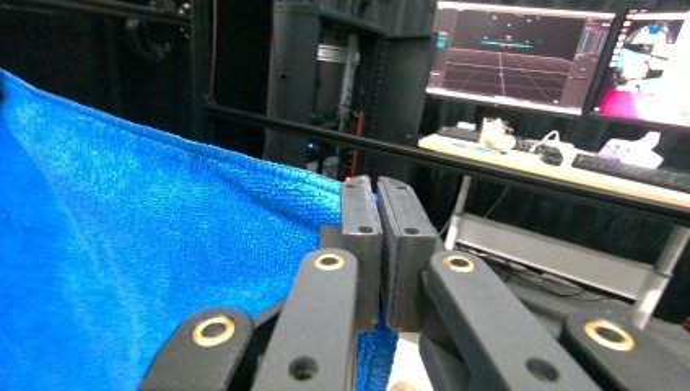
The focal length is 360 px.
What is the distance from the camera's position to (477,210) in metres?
1.800

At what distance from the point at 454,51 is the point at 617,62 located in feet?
1.782

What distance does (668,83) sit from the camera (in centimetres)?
112.5

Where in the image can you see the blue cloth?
[147, 261]

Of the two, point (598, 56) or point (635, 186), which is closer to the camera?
point (635, 186)

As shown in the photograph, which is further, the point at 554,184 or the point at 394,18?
the point at 394,18

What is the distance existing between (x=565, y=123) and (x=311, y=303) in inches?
73.08

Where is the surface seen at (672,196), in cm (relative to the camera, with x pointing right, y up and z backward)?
(85.3, -0.3, -91.2)

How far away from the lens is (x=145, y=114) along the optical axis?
134.3 cm

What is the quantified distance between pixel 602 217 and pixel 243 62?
5.655 ft

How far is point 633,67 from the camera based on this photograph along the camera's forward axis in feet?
3.839

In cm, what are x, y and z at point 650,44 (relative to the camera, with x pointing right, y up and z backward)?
(98.7, 48.5, -113.5)

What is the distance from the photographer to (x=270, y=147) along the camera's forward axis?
1.575 metres

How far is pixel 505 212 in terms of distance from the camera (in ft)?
5.967

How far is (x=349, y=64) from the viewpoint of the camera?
193.5 cm

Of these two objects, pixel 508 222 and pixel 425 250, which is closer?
pixel 425 250

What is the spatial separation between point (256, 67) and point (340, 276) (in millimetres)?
1364

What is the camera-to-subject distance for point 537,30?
1269 millimetres

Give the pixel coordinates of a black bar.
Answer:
(489, 170)
